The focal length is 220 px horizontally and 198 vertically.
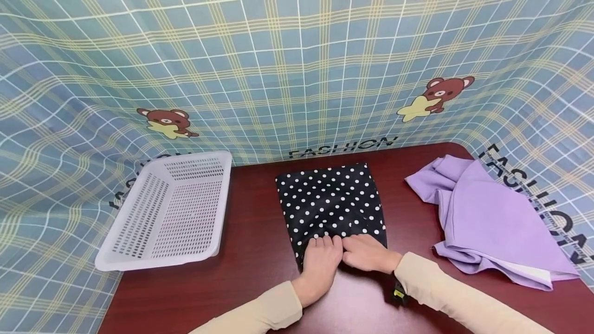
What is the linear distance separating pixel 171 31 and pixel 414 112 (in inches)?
21.23

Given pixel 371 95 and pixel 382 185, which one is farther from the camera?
pixel 382 185

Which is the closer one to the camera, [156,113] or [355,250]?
[355,250]

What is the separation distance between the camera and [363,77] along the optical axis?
0.426 metres

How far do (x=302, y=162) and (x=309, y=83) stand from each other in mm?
346

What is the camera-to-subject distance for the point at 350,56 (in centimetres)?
39.1

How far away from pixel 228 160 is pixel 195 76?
292 millimetres

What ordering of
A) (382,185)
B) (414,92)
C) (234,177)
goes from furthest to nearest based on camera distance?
(234,177), (382,185), (414,92)

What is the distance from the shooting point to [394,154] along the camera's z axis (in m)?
0.716

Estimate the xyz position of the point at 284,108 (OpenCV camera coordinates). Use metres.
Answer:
(-0.026, -0.142, 0.476)

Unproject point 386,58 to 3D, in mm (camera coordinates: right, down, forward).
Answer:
(163, -216, 394)

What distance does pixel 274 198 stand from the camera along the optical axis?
63.0 cm

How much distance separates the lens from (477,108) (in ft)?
1.941

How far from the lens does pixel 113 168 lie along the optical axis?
1.782 ft

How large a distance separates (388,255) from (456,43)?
44.5cm

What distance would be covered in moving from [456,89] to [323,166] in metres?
0.395

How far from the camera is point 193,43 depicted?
34.6 centimetres

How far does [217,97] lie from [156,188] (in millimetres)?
410

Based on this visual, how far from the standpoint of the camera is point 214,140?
0.599 m

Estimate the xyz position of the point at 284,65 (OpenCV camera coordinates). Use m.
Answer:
(-0.020, -0.199, 0.387)

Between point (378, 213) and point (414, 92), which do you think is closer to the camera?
point (414, 92)

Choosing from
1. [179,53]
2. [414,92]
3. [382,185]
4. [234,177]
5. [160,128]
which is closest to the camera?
[179,53]

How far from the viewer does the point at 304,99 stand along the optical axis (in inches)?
18.00
